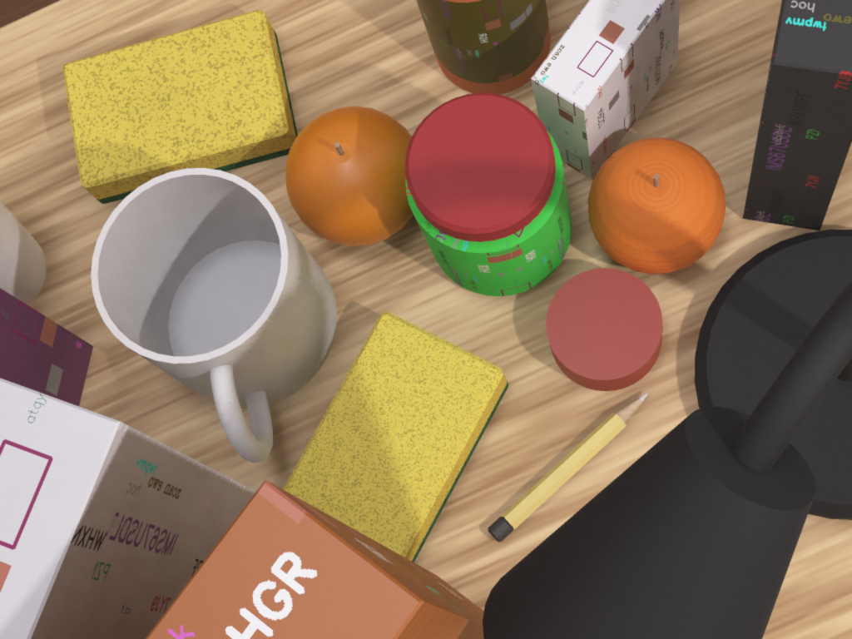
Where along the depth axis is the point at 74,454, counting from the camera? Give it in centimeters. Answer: 40.6
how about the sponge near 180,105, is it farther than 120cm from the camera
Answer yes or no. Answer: No
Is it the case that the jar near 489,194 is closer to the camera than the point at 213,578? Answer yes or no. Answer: No
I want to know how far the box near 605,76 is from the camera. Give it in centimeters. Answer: 60.7
